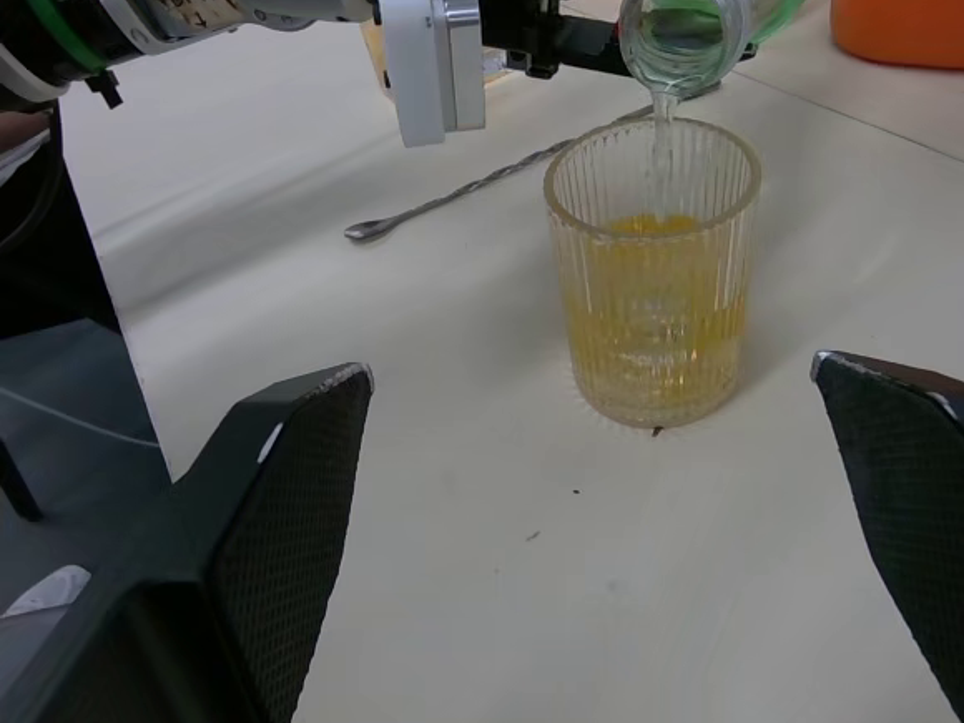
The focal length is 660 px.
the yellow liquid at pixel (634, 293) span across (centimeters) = 6.2
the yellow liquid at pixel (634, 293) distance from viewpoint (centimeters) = 21.2
